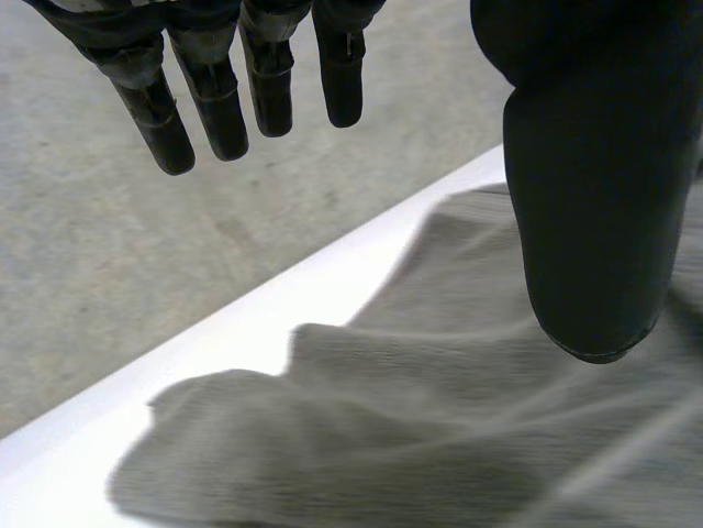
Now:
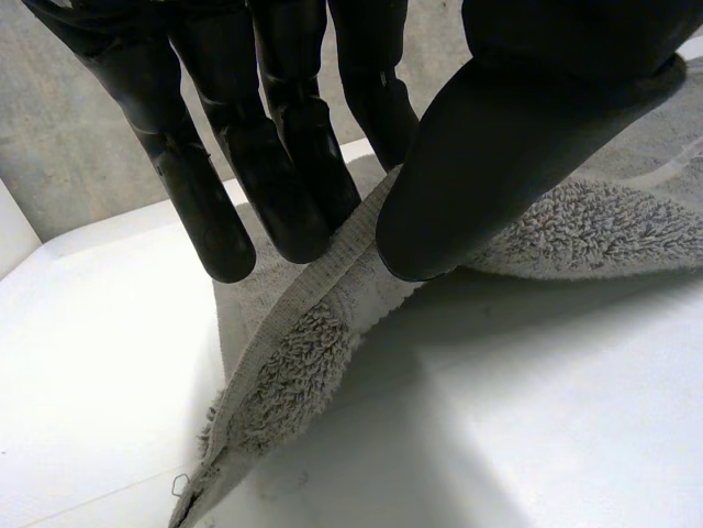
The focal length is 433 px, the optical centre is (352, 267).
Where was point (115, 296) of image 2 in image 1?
out of view
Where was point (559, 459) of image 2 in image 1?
out of view
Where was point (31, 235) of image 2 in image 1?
out of view
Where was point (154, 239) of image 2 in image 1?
out of view
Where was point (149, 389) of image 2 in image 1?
out of view
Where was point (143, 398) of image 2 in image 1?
out of view
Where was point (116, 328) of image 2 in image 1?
out of view
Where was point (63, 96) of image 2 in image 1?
out of view
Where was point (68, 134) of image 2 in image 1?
out of view
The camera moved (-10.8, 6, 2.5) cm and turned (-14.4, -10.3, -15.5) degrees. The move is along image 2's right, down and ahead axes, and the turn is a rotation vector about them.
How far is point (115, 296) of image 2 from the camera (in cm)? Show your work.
Same point in image 1: out of view, so can't triangulate
Depth ~ 37.0 cm
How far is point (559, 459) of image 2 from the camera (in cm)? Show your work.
Same point in image 1: out of view, so can't triangulate
Depth ~ 17.7 cm
